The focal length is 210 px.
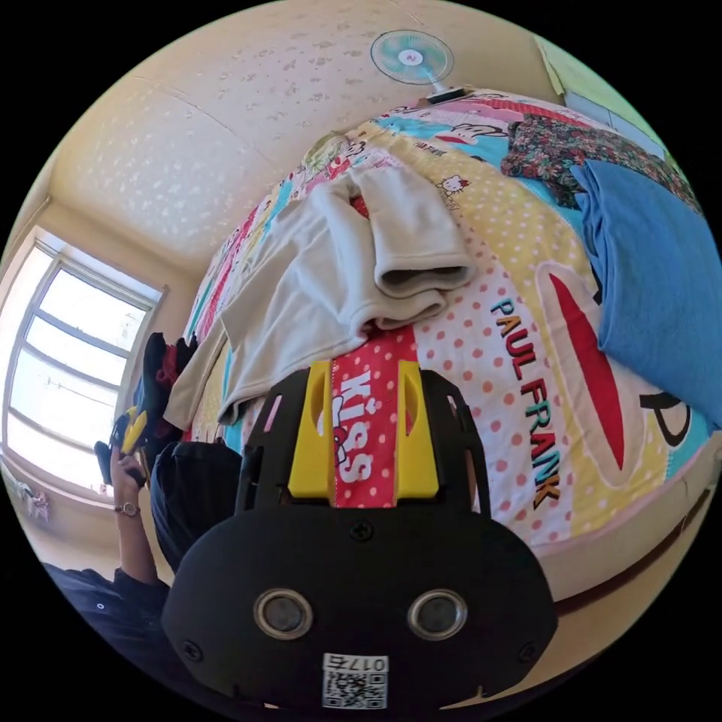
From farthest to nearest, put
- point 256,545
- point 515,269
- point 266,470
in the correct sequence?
point 515,269 > point 266,470 > point 256,545

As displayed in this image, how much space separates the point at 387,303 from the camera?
7.20 inches

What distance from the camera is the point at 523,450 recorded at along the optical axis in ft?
0.370

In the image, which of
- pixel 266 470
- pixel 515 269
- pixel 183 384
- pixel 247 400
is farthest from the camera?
pixel 183 384

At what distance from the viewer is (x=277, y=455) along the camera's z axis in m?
0.069

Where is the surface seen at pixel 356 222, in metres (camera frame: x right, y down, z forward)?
(-0.008, -0.194, 0.239)

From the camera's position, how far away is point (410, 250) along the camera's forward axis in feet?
0.587

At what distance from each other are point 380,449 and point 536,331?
0.527ft

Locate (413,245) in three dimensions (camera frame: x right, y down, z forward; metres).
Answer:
(0.051, -0.122, 0.184)

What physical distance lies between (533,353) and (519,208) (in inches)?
7.04

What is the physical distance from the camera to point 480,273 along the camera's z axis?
169 millimetres

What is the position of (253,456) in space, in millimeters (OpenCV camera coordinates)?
(-40, 32, 67)

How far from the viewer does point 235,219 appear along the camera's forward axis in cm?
107.5

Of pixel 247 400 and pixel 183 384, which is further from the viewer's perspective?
pixel 183 384

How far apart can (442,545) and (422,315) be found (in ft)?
0.584

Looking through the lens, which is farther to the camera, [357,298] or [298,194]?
[298,194]

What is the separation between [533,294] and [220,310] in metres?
0.780

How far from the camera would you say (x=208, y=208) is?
0.939 metres

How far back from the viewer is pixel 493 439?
0.417ft

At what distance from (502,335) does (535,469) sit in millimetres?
103

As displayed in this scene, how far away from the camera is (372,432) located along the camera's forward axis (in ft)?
0.595

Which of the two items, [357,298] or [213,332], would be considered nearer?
[357,298]

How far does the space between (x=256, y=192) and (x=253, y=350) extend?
1.315 m
